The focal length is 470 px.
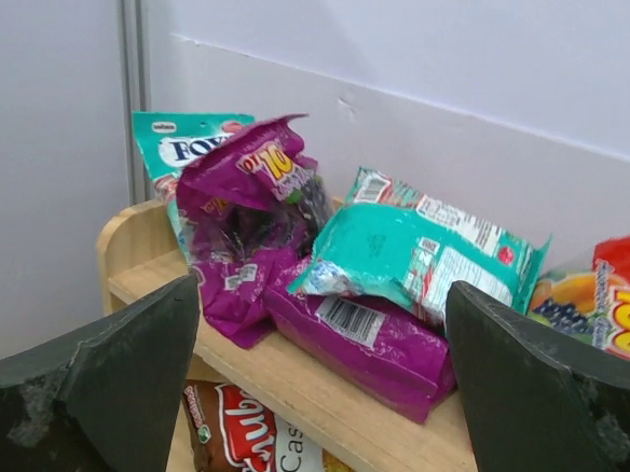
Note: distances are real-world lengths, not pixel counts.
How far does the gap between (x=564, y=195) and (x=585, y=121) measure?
2.57 inches

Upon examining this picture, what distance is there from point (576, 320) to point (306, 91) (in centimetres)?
38.7

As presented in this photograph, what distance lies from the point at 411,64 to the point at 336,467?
38.0cm

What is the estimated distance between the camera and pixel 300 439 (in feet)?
1.30

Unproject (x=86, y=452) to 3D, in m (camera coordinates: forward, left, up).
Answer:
(0.082, 0.040, -0.038)

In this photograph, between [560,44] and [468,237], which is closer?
[468,237]

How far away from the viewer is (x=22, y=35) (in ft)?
1.88

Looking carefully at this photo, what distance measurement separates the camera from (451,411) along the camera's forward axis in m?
0.31

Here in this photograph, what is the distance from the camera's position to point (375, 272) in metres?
0.28

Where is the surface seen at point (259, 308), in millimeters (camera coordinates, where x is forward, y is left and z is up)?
(335, 39, -52)

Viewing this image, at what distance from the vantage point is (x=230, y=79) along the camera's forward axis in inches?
23.73

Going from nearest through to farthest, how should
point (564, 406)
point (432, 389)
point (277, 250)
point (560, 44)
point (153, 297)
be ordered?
point (564, 406), point (153, 297), point (432, 389), point (277, 250), point (560, 44)

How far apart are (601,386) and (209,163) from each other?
27.0cm

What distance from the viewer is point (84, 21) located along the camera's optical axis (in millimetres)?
623

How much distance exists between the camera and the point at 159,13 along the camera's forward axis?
644 mm

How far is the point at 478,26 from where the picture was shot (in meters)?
0.41
